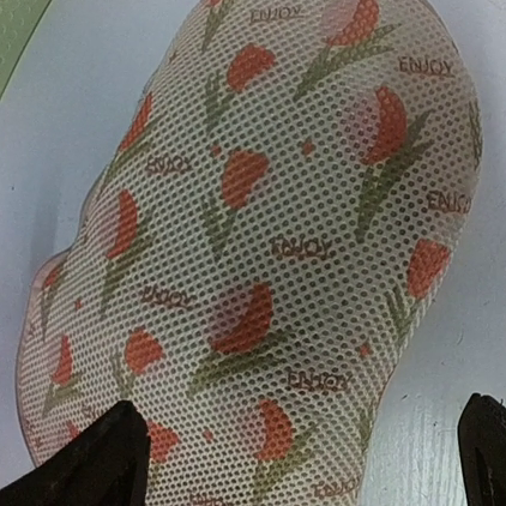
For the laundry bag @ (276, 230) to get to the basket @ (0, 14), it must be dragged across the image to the left.
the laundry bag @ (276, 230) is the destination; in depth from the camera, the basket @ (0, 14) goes closer
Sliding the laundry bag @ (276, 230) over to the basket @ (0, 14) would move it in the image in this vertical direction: up.
